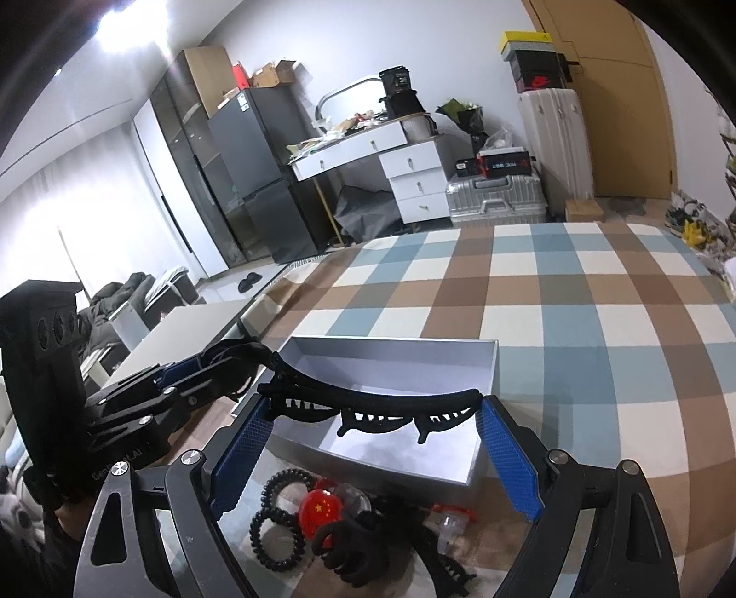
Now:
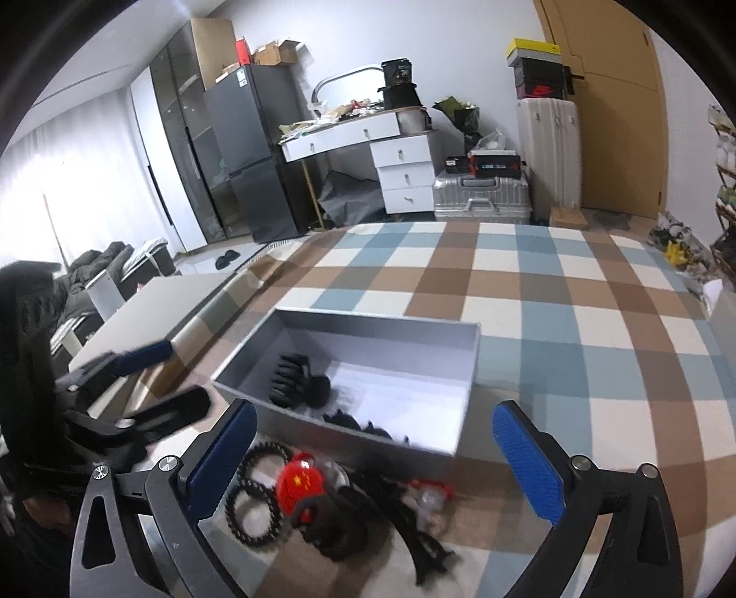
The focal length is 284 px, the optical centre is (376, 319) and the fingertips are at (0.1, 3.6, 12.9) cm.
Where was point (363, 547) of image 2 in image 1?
[384, 572]
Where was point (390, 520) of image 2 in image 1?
[411, 544]
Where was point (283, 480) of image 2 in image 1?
[304, 506]
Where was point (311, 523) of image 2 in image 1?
[332, 549]
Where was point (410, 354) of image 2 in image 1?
[428, 375]
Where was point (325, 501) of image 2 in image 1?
[345, 527]
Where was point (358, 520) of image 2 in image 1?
[379, 546]
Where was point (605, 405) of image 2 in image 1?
[633, 409]
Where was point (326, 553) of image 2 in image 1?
[347, 579]
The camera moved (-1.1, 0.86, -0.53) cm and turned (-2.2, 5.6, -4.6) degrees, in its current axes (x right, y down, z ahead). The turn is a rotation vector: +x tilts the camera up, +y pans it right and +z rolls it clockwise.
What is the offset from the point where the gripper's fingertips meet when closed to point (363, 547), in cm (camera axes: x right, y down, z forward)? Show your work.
Match in image 1: (384, 572)
Lens distortion: large, but it mostly cancels out here
Without the rotation = (384, 572) rotated by (2.2, -5.6, 4.6) degrees = (337, 553)
Shift in x = 337 − 363 = -26 px
Pixels from centre = 337 − 376 = -39 px
Depth = (focal length × move right − pixels from centre × move ahead) / shift = (284 × (-1.1) − (-39) × (-0.53)) / (-26) = (-312.4 − 20.67) / (-26) = -333.07 / (-26) = 12.8 cm
Right of the camera ≈ -0.8 cm
Down from the camera ≈ 13.5 cm
From the fingertips = (right, down, depth) − fingertips = (-0.8, 13.5, 12.8) − (0.1, 3.6, 12.9) = (-0.9, 9.9, -0.1) cm
Between the fingers? no
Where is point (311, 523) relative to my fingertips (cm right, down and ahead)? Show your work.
Match in image 1: (332, 549)
Lens distortion: too large to triangulate
Depth ≈ 13.9 cm
Right of the camera ≈ -4.0 cm
Down from the camera ≈ 12.6 cm
From the fingertips = (right, down, depth) − fingertips = (-4.0, 12.6, 13.9) − (0.1, 3.6, 12.9) = (-4.1, 9.0, 1.0) cm
Between the fingers? no
